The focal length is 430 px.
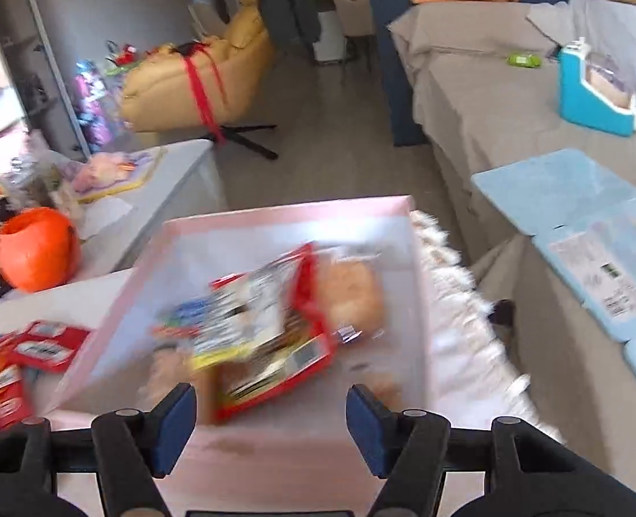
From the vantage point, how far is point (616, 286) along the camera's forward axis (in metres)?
0.399

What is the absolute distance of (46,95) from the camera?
2.219 metres

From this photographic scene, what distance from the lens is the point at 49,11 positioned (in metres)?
2.252

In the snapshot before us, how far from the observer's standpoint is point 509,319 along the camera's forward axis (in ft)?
1.988

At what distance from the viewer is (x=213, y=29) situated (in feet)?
11.753

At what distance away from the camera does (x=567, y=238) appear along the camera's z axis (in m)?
0.491

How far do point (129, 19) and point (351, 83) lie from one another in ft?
7.098

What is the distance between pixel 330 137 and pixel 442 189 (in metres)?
0.791

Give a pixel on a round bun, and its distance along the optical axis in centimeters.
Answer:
(353, 292), 28.0 centimeters

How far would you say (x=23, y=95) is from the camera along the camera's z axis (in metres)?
2.016

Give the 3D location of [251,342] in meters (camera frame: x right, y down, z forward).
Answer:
(-0.039, 0.050, 0.250)

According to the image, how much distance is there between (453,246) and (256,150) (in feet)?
3.754

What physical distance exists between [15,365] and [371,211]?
0.319 meters

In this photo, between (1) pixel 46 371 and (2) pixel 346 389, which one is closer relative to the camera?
(2) pixel 346 389

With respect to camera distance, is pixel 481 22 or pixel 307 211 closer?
pixel 307 211

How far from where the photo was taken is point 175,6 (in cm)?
400.1

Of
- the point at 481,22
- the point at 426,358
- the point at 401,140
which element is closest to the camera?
the point at 426,358

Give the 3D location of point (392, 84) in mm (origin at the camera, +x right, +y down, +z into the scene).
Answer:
(333, -753, 1740)
